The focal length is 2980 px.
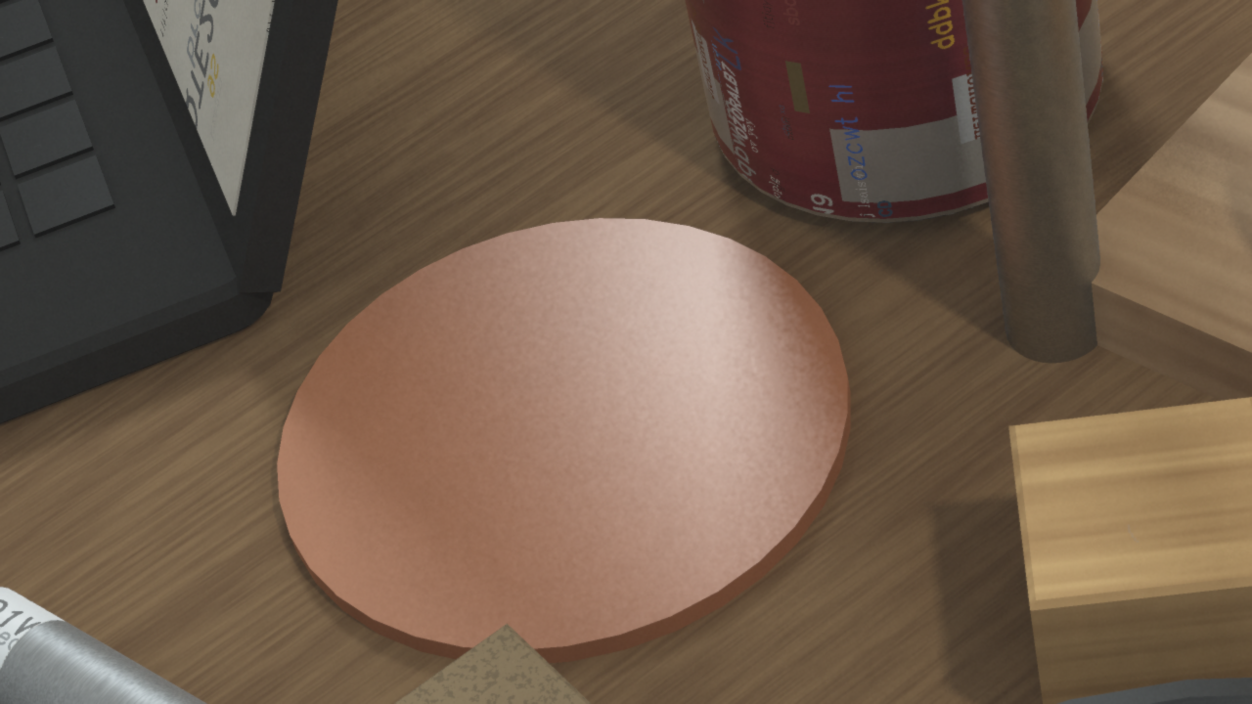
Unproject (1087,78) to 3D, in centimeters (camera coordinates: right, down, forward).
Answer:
(8.3, -4.9, 53.9)

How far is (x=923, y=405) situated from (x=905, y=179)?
1.73 inches

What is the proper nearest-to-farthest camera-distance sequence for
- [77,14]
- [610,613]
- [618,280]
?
[610,613]
[618,280]
[77,14]

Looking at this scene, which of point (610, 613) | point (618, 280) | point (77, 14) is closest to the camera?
point (610, 613)

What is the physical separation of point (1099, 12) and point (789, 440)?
12.3 cm

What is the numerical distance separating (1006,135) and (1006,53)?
1.8cm

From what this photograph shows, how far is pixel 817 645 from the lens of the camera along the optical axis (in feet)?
1.567

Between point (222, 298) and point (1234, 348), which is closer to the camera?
point (1234, 348)

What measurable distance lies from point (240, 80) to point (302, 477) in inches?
2.92

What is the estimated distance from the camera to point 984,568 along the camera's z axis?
48.2 centimetres

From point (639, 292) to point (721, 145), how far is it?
0.122 feet

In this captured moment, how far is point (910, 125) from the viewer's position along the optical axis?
51.9cm

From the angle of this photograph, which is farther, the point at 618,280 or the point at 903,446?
the point at 618,280

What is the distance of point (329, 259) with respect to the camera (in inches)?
22.16

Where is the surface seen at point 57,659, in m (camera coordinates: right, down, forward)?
(-0.092, 0.050, 0.480)

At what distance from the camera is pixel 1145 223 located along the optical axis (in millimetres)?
509

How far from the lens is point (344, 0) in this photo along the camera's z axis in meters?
0.618

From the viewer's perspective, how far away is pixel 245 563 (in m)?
0.513

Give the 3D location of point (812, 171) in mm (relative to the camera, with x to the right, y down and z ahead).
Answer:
(33, -32, 533)

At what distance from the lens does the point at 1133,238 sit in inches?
19.95

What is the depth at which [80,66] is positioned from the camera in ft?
1.964
